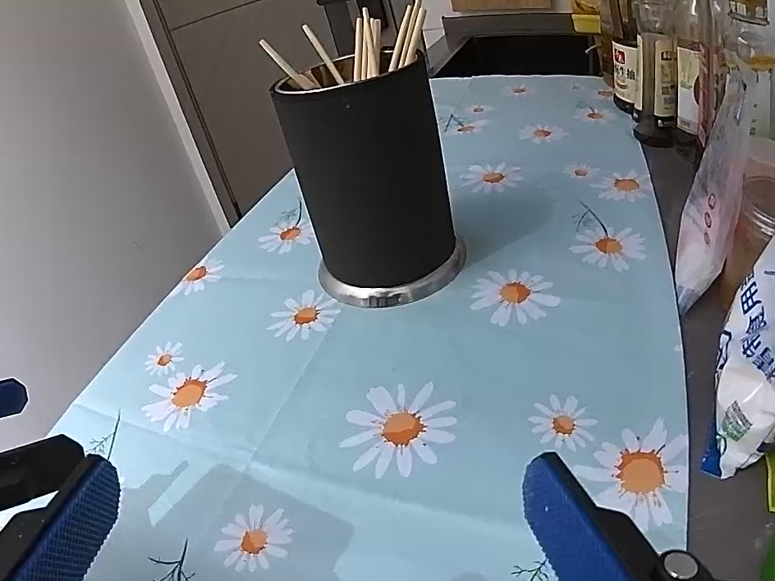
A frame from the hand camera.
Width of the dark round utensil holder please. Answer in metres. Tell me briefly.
Something like 0.100 m.
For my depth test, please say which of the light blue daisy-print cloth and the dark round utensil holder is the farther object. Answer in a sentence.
That's the dark round utensil holder.
